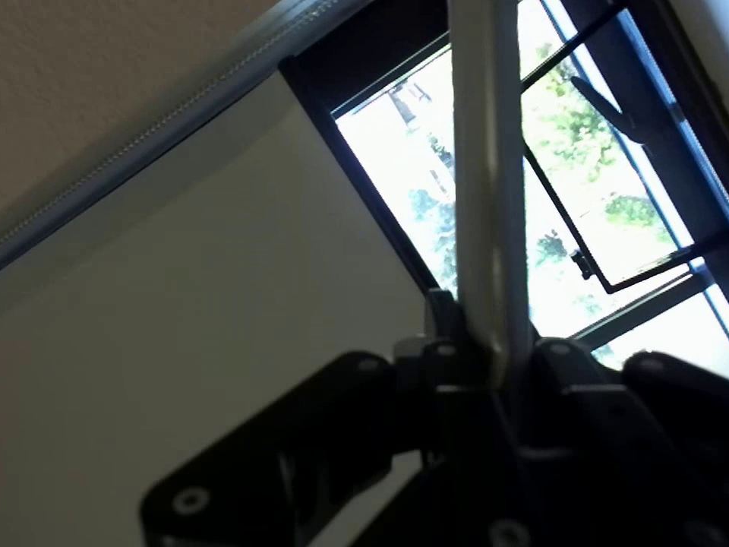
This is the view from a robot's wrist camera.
1. Tell me the distance from the viewpoint to the point at column 635, row 167.
22 inches
2. Tell me the distance from the viewpoint to the point at column 632, row 245.
22 inches
3. Tell me the distance from the viewpoint to the point at column 654, row 64.
20 inches
4. Tell me the distance from the viewpoint to the point at column 115, row 249.
22 inches
